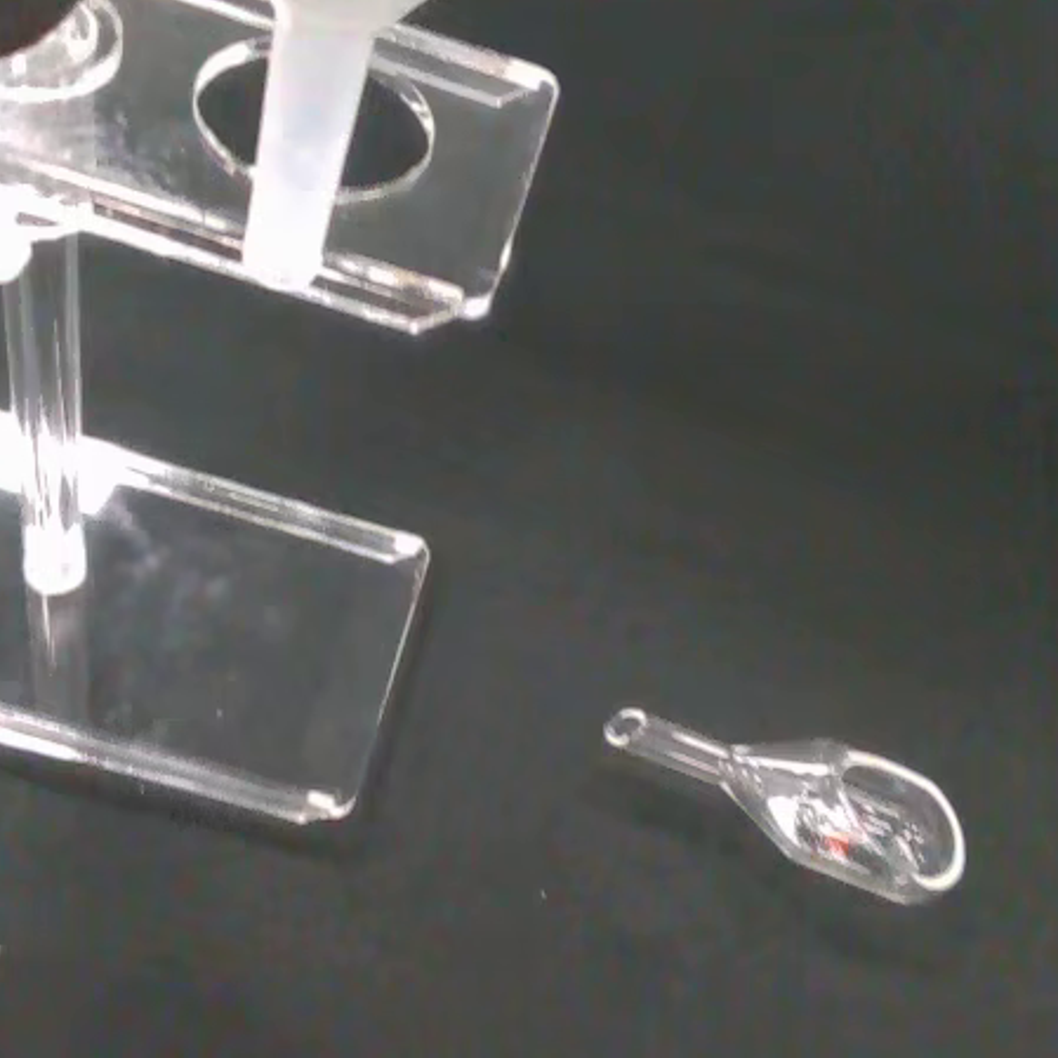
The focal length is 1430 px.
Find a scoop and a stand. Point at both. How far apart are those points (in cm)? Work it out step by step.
Scoop: at (807, 788), depth ≈ 41.7 cm
Stand: at (479, 140), depth ≈ 28.9 cm
Gap across the image ≈ 17.9 cm
Depth gap = 41.7 − 28.9 = 12.8 cm
Straight-line distance = √(gap across the image² + depth gap²) = √(17.9² + 12.8²) = 22.0 cm
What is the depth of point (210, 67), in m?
0.284
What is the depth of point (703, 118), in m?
0.634
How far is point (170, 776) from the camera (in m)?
0.388
